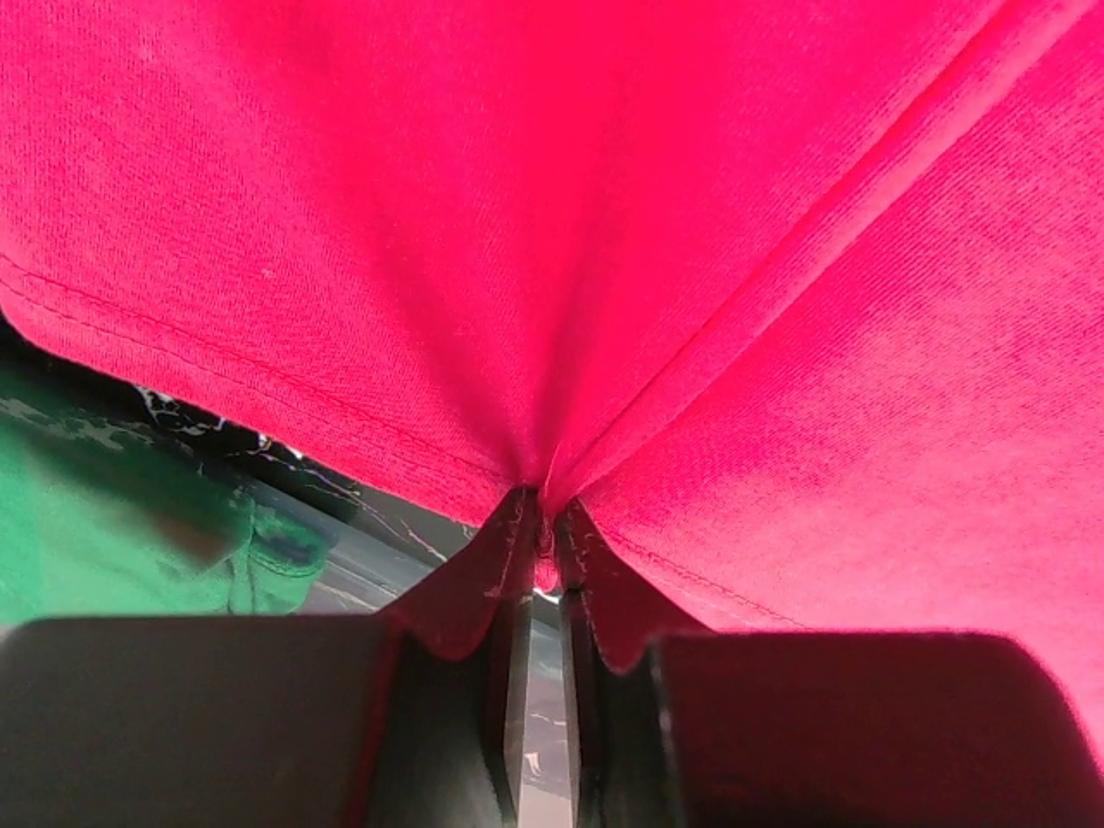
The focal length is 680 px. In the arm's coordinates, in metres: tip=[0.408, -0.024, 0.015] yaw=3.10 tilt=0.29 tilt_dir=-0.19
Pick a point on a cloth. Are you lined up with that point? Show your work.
Cloth: at (737, 275)
Going straight down, the gripper lands at: (546, 507)
Error right in the picture ≈ 0.028 m
Error up in the picture ≈ 0.064 m
Picture right, in the arm's axes = (cos(yaw), sin(yaw)) = (cos(3.10), sin(3.10)) = (-0.999, 0.042)
Picture up, in the arm's axes = (-sin(yaw), cos(yaw)) = (-0.042, -0.999)
Move = error right * picture right + error up * picture up = 0.028 * (-0.999, 0.042) + 0.064 * (-0.042, -0.999) = (-0.031, -0.063) m
New position = tip + move = (0.408, -0.024) + (-0.031, -0.063) = (0.377, -0.087) m
Distance to move = sqrt((-0.031)^2 + (-0.063)^2) = 0.070 m
Lined up (within 0.02 m)? 0.070 >= 0.02, so no
